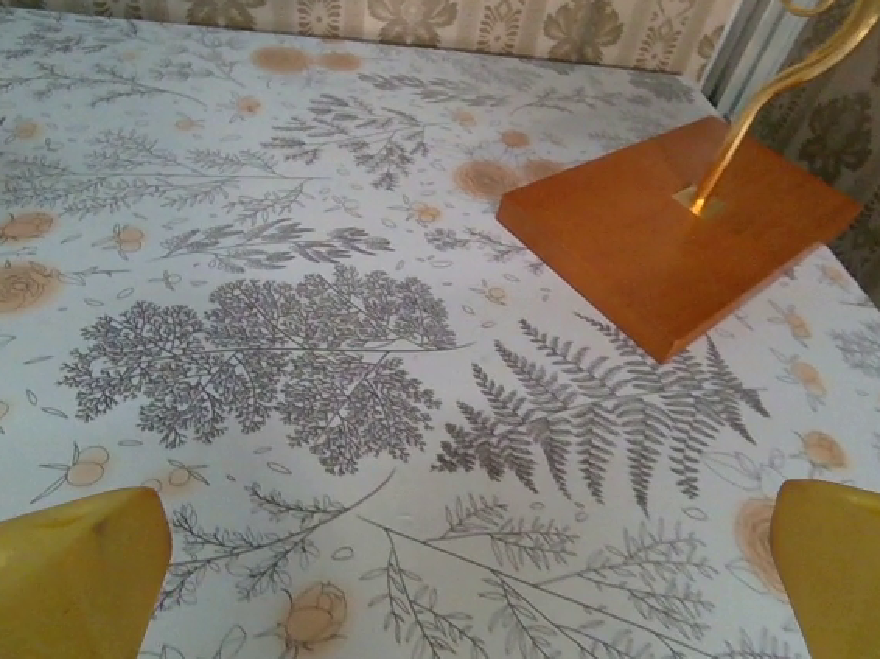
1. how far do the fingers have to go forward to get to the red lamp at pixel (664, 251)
226 mm
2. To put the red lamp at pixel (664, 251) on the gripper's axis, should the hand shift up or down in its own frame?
down
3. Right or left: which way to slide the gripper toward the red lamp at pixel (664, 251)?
right
